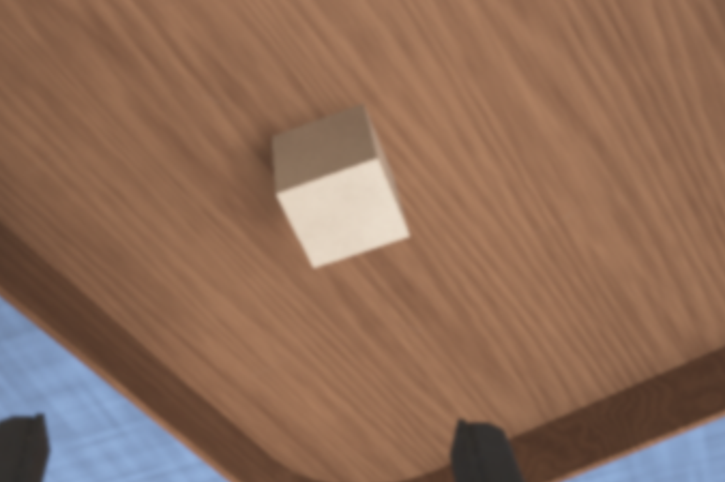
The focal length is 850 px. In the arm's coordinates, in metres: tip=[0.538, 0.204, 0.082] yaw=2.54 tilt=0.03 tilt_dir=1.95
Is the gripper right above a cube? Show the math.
Cube: at (337, 187)
Spot straight below the gripper: (242, 87)
Error right in the picture ~ 0.020 m
Error up in the picture ~ -0.012 m
Picture right, in the arm's axes = (cos(yaw), sin(yaw)) = (cos(2.54), sin(2.54)) = (-0.824, 0.566)
Picture up, in the arm's axes = (-sin(yaw), cos(yaw)) = (-0.566, -0.824)
Move = error right * picture right + error up * picture up = 0.020 * (-0.824, 0.566) + (-0.012) * (-0.566, -0.824) = (-0.010, 0.021) m
Target = tip + move = (0.538, 0.204) + (-0.010, 0.021) = (0.528, 0.225) m
Length of the move = sqrt((-0.010)**2 + 0.021**2) = 0.023 m
Lined up (within 0.02 m)? 0.023 >= 0.02, so no
